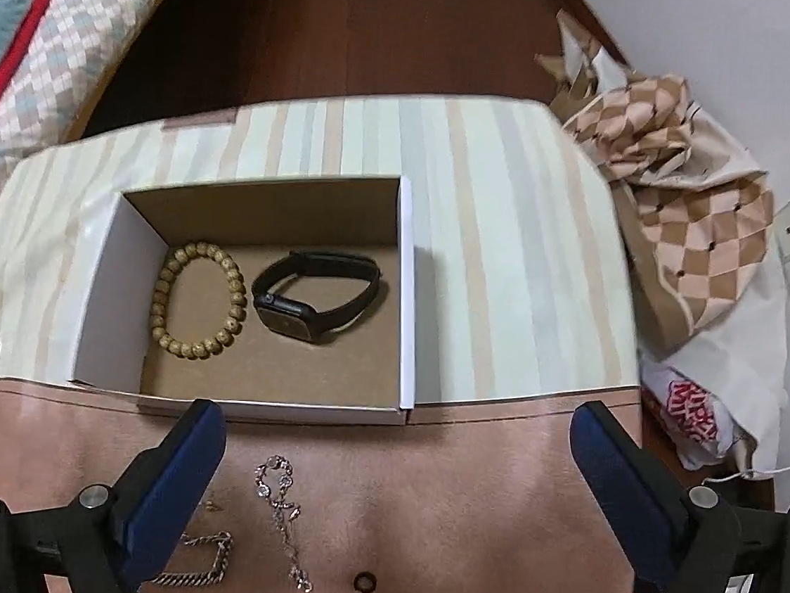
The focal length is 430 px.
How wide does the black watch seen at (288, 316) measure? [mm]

68 mm

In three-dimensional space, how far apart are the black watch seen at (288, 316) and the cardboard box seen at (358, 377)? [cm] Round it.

5 cm

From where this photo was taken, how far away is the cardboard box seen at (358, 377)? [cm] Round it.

24 cm

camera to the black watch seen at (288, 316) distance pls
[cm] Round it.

23 cm

